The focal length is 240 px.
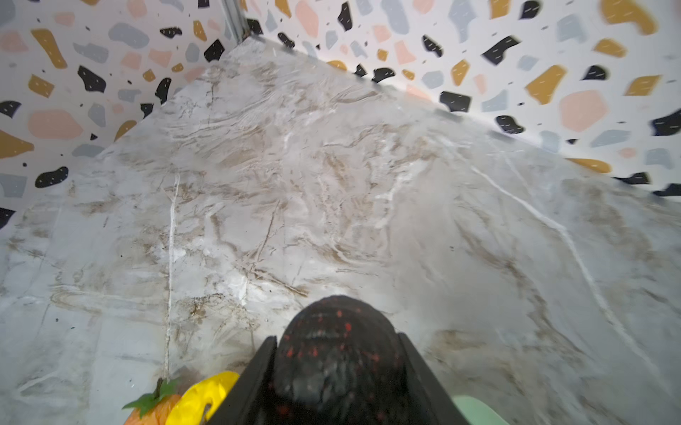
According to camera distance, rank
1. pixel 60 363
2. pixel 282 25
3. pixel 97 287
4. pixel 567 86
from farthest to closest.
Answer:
pixel 282 25
pixel 567 86
pixel 97 287
pixel 60 363

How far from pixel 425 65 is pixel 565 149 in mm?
272

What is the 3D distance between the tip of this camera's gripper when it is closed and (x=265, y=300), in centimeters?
22.8

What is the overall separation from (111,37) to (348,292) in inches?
22.40

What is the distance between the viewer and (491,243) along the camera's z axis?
0.32 m

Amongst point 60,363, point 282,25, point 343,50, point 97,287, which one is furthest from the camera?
point 282,25

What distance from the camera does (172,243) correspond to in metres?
0.34

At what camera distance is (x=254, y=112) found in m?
0.45

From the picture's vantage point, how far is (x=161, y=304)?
0.30m

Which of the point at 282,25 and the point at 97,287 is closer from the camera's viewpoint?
the point at 97,287

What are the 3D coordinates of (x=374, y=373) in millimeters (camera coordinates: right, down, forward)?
(11, 44, 68)

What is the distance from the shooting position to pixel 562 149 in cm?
40.5

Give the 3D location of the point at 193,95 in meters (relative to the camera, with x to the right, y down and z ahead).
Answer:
(-0.281, -0.213, 0.475)

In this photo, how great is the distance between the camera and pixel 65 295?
30.7 centimetres

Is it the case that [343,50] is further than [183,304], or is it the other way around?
[343,50]

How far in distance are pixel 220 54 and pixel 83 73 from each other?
275mm

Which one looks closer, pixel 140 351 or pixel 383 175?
pixel 140 351

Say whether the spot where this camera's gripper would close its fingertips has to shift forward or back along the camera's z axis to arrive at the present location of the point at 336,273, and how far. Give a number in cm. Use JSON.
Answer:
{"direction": "forward", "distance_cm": 21.7}

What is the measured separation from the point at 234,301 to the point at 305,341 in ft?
0.86

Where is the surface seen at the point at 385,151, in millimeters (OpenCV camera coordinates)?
(85, -91, 401)

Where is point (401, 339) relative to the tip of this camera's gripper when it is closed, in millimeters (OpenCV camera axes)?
(24, -9, -13)

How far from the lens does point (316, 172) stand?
38.4cm

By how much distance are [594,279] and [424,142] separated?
0.915 ft

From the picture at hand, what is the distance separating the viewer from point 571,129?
377 mm

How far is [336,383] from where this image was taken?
0.211 feet

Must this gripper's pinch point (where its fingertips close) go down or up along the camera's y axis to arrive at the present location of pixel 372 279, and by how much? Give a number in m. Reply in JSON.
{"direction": "down", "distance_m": 0.034}

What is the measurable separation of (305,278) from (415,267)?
14.3 cm
